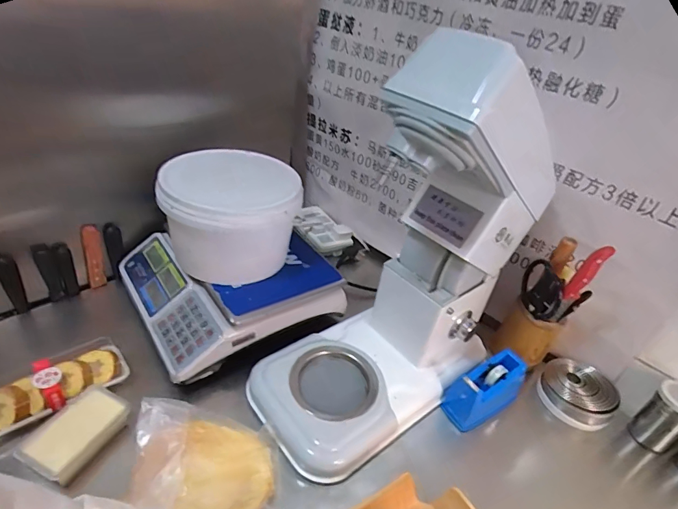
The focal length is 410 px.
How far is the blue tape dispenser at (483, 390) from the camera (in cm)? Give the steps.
Edge pixels: (447, 417), (525, 363)
Physical span ≈ 15.8 cm
Span in pixels = sqrt((525 - 447)^2 + (417 - 363)^2) = 95 px
Depth = focal length * physical span / span in pixels = 410 * 15.8 / 95 = 68.2 cm
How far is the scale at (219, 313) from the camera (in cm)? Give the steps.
Edge pixels: (157, 352), (337, 270)
Physical span ≈ 37.4 cm
Span in pixels = sqrt((337 - 157)^2 + (352 - 270)^2) = 198 px
Depth = focal length * physical span / span in pixels = 410 * 37.4 / 198 = 77.4 cm
